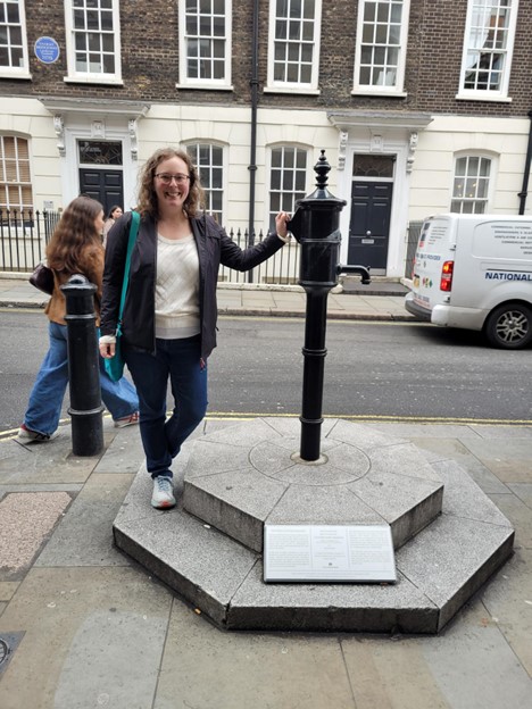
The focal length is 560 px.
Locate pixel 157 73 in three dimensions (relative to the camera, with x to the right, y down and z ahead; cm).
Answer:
(-260, -673, 1346)

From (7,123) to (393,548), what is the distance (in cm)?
1444

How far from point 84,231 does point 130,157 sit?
1090cm

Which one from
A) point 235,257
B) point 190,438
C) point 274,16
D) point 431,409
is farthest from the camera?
point 274,16

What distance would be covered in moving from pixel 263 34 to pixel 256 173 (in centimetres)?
316

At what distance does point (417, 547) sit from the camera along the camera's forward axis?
2.74 metres

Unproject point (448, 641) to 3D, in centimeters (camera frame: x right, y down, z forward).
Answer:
(74, 116, 228)

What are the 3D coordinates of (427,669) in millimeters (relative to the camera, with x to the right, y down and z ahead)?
(611, 1190, 2123)

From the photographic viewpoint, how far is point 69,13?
13.2 m

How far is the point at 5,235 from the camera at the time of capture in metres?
14.2

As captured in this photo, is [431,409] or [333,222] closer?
[333,222]

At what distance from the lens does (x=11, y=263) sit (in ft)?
45.2

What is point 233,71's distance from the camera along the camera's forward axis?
44.7 ft

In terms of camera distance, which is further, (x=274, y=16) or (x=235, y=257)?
(x=274, y=16)

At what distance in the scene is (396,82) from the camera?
1393cm

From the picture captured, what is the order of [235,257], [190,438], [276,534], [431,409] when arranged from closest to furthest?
[276,534], [235,257], [190,438], [431,409]

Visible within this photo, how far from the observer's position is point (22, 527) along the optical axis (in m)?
3.01

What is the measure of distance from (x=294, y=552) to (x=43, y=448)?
2388mm

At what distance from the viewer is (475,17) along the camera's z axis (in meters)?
13.6

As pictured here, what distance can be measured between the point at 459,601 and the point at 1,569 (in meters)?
2.10

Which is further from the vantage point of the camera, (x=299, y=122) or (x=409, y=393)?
(x=299, y=122)

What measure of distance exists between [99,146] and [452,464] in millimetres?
12970

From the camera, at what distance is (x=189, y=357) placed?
9.41 ft
